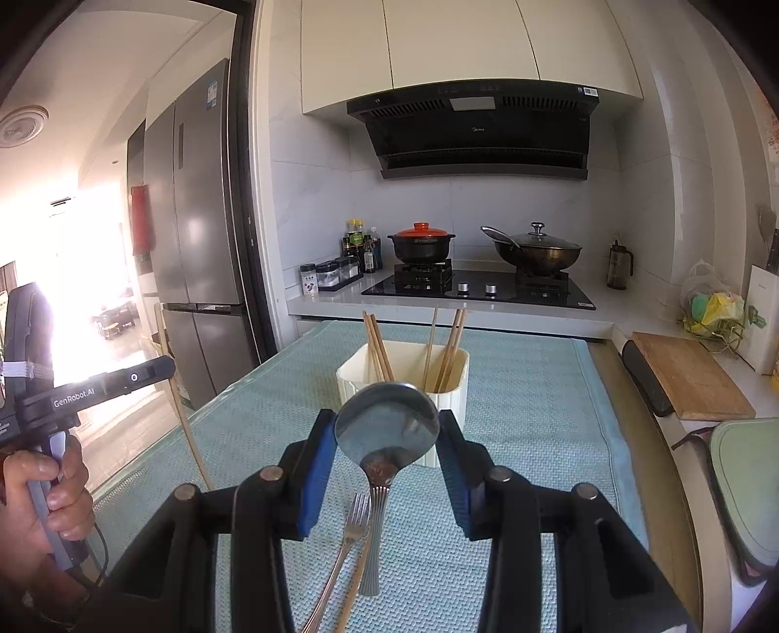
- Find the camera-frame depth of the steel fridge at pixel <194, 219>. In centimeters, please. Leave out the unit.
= 99.1
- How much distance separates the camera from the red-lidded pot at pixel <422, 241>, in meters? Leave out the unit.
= 0.994
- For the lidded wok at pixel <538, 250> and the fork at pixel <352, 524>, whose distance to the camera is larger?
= lidded wok
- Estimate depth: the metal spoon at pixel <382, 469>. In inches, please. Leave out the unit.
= 4.3
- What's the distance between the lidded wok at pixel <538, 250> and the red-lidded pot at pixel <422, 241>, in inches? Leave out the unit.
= 15.6
